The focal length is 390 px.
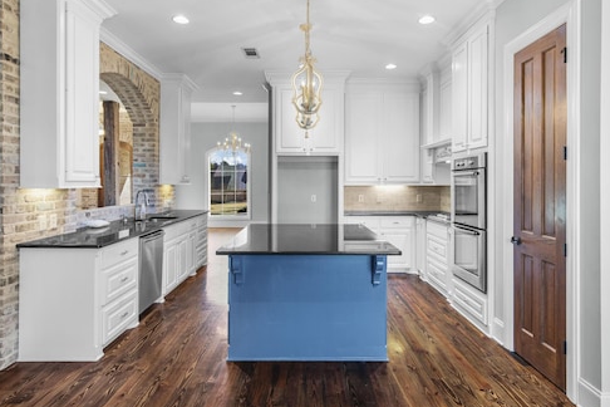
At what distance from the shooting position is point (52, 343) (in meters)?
3.02

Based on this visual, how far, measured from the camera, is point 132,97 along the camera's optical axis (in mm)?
5178

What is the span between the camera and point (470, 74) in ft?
12.6

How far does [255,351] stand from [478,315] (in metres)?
2.17

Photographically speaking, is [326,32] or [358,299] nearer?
[358,299]

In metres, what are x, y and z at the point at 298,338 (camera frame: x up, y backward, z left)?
(-1.04, -3.06, 0.05)

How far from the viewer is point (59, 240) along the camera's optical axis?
3.13 meters

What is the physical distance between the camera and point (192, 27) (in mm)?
3944

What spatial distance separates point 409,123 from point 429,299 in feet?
8.66

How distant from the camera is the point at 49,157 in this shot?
2991mm

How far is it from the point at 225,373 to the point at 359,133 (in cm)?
402

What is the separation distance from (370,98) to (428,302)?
10.0 feet

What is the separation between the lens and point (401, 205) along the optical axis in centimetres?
622

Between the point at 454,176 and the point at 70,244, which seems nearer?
the point at 70,244

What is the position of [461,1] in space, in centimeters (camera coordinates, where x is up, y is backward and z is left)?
(181, -343, -140)

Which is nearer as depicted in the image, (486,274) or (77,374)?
(77,374)

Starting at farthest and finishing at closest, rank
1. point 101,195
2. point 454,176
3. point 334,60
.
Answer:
1. point 101,195
2. point 334,60
3. point 454,176

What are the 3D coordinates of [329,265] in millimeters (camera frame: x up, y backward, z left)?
(-475, -3023, -191)

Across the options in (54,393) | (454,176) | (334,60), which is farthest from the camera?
(334,60)

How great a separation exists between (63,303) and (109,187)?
3.90m

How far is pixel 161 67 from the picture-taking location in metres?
5.32

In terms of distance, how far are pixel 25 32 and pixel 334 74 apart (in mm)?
3674

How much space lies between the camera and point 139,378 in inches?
111
